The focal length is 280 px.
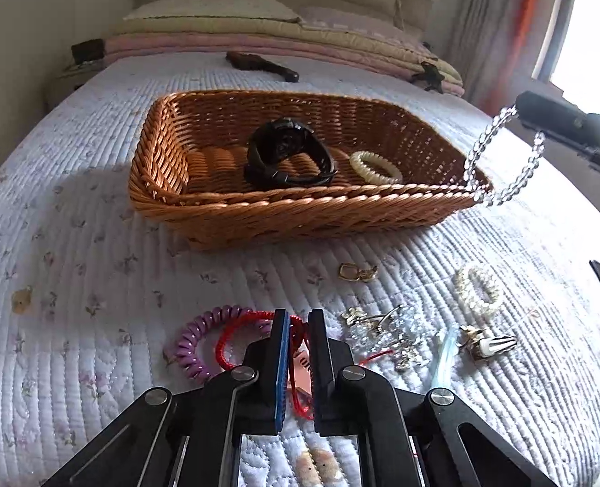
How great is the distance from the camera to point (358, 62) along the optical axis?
1028 millimetres

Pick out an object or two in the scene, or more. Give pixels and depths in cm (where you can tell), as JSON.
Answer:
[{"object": "pearl scrunchie", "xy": [480, 290], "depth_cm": 20.9}, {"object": "purple coil hair tie", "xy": [192, 342]}, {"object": "dark wooden comb", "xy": [261, 65], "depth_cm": 63.9}, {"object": "clear bead bracelet", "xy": [505, 154]}, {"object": "white-and-gold clip", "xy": [489, 345], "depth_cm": 16.5}, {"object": "brown wicker basket", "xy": [261, 214], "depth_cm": 13.4}]

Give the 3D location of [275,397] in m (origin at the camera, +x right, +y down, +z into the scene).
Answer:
(-0.007, 0.043, 0.072)

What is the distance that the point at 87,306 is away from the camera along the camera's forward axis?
0.441 feet

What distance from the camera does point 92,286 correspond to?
0.474 feet

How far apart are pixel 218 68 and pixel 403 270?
67.1 centimetres

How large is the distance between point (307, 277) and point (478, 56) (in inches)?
91.86

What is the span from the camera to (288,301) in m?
0.172

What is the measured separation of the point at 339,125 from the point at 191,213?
234 mm

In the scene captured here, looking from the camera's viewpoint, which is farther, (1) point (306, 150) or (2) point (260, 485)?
(1) point (306, 150)

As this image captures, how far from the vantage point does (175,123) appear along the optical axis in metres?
0.231

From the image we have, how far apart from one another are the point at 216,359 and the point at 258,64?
737mm

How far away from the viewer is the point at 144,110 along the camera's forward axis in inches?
13.52

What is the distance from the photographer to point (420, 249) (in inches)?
8.94

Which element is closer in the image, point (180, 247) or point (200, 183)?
point (180, 247)

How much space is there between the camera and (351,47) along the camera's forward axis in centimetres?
98.8

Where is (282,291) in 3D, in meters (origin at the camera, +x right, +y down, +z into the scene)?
(-0.011, 0.030, 0.176)

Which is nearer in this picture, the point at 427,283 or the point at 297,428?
the point at 297,428
